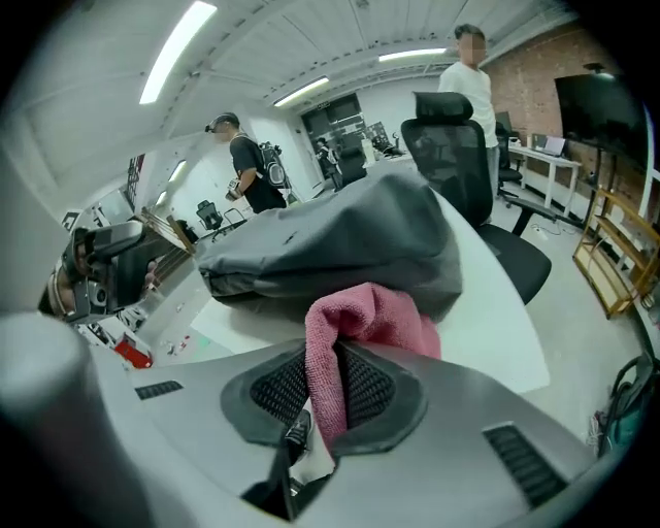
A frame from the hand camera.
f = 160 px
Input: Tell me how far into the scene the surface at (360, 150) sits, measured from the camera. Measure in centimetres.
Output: Roughly 234.8 centimetres from the viewpoint.
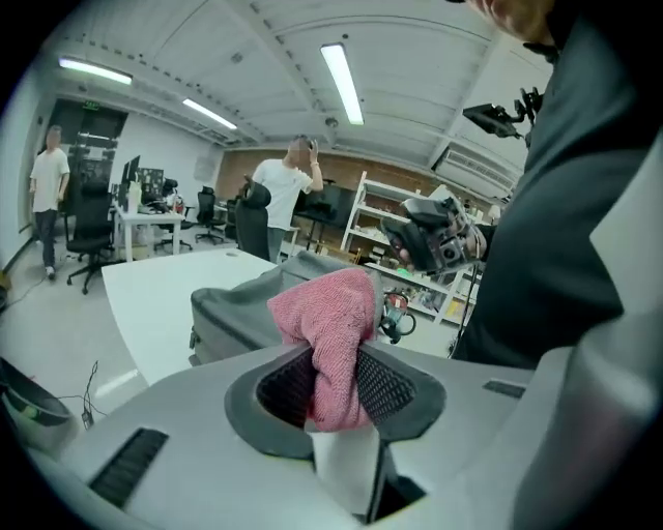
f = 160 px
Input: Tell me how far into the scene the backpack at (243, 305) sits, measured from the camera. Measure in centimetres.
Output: Roughly 24.2 centimetres from the viewpoint.
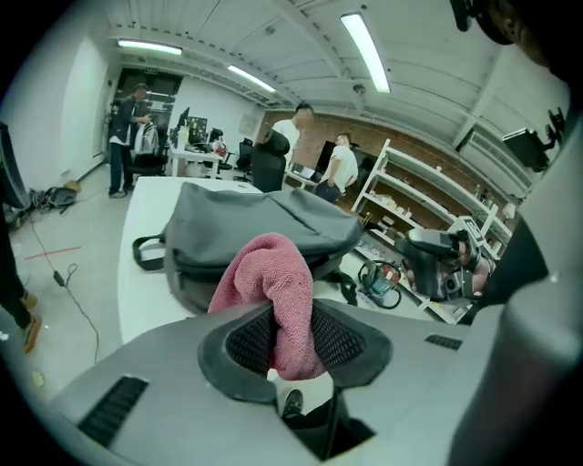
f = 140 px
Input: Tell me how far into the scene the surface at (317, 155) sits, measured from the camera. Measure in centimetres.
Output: Roughly 327.4 centimetres from the viewpoint.
